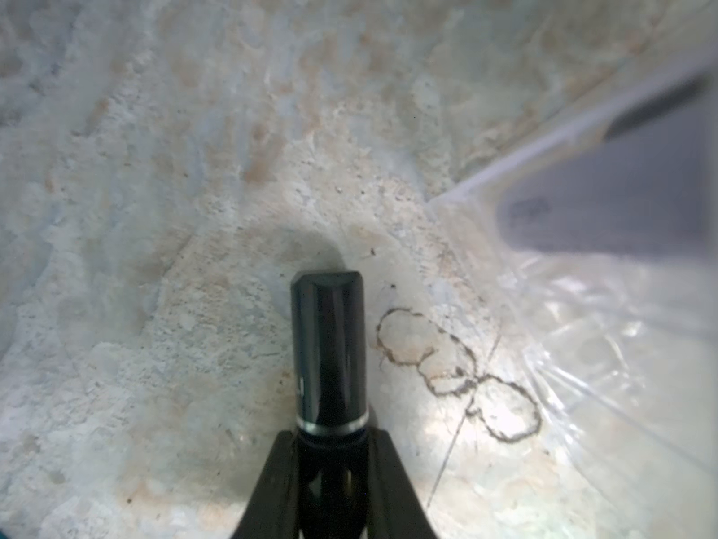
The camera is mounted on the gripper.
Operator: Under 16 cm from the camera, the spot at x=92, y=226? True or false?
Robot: True
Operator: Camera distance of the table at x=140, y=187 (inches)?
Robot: 3.4 in
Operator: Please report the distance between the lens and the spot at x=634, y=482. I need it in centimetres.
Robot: 10.4 cm
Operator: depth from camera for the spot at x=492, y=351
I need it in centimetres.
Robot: 9.8 cm
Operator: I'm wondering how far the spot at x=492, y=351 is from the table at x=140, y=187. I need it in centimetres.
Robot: 11.8 cm
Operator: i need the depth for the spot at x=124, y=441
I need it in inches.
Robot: 3.6 in
